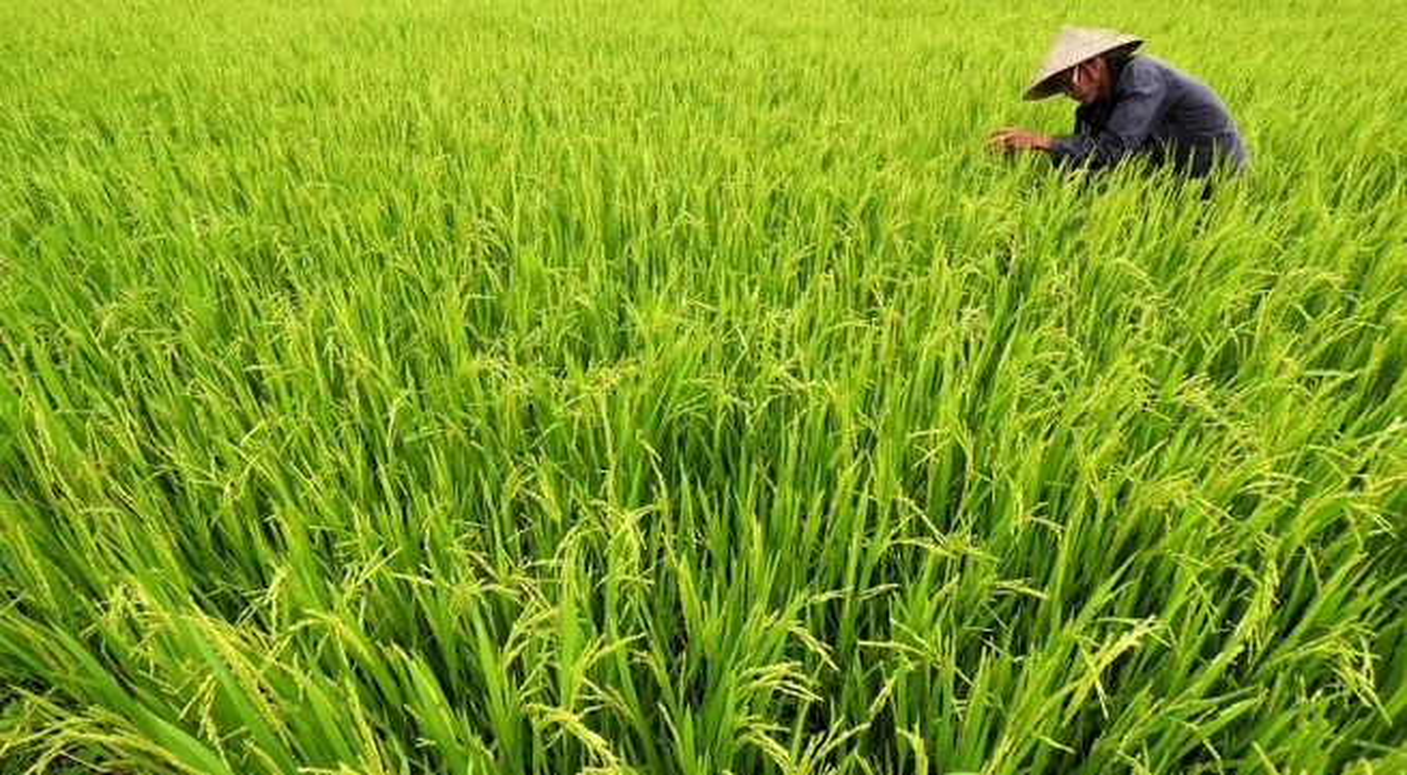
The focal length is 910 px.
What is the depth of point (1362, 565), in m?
1.502
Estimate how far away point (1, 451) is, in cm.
164.7
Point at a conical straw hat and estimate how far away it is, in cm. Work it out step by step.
Position in the image: (1075, 54)
Edges: (1021, 95), (1130, 35)
Size in the image = sqrt((1130 - 1021)^2 + (95 - 35)^2) = 124 px
True size: about 38.3 cm
Distance from the camera = focal length * true size / size in the image = 910 * 38.3 / 124 = 281.1 cm
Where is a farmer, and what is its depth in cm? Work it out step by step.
Position in the image: (1126, 108)
Edges: (1027, 86), (1240, 138)
Size in the image = sqrt((1240 - 1027)^2 + (138 - 86)^2) = 219 px
True size: about 68.6 cm
Distance from the camera = focal length * true size / size in the image = 910 * 68.6 / 219 = 285.1 cm
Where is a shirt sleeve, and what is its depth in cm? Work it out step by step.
Position in the image: (1120, 123)
Edges: (1057, 164), (1165, 82)
Size in the image = sqrt((1165 - 1057)^2 + (164 - 82)^2) = 136 px
True size: about 41.7 cm
Distance from the camera = focal length * true size / size in the image = 910 * 41.7 / 136 = 279.0 cm
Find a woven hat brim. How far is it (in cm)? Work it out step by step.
Position in the image: (1049, 80)
Edges: (1021, 97), (1141, 39)
Size in the image = sqrt((1141 - 1021)^2 + (97 - 39)^2) = 133 px
True size: about 42.9 cm
Distance from the camera = focal length * true size / size in the image = 910 * 42.9 / 133 = 293.5 cm
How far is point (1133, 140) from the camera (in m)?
2.825
